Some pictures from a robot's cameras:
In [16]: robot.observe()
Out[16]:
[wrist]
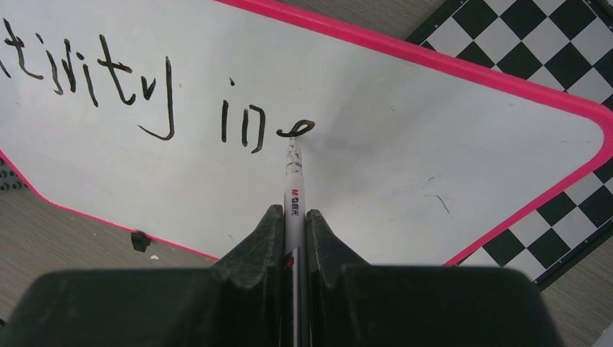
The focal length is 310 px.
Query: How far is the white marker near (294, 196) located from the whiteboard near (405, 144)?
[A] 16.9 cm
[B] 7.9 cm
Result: B
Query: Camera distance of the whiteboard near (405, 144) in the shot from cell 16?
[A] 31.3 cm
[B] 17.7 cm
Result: B
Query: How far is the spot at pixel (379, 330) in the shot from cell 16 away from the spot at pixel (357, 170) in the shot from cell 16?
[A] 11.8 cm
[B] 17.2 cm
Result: B
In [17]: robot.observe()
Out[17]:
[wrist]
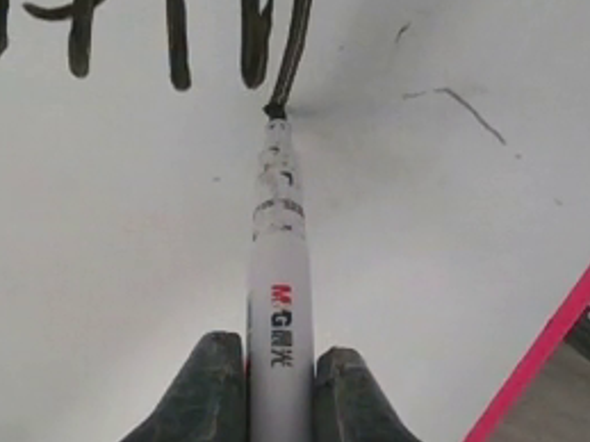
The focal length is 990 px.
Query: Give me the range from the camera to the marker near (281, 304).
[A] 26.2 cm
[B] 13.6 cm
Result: B
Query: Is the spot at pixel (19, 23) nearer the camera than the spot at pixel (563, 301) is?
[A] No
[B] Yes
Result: B
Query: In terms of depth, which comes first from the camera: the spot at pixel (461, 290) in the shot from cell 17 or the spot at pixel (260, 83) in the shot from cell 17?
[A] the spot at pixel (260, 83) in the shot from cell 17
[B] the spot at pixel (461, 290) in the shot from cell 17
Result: A
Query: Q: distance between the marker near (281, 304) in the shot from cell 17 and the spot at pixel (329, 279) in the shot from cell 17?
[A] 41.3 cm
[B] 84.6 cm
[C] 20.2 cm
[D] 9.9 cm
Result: D
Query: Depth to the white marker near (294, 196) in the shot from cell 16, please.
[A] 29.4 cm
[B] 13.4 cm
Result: B
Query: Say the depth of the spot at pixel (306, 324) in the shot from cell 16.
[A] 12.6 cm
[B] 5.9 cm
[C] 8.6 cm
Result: C
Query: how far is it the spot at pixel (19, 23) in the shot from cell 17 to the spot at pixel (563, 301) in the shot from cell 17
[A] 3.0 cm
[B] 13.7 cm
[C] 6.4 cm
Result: B
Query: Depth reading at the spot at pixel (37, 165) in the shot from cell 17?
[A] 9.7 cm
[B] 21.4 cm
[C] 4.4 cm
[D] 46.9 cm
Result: B
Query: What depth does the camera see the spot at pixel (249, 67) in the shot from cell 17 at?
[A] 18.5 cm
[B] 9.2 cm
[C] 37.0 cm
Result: A
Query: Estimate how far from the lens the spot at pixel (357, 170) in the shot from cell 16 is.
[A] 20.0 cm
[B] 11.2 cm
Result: A
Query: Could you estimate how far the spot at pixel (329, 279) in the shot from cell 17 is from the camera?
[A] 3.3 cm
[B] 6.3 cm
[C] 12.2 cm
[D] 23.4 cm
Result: D
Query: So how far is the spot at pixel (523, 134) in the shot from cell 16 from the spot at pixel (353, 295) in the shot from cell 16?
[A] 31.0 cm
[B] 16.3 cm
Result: B
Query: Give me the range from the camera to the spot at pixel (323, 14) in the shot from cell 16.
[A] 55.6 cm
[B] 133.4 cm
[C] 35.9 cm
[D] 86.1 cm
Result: C
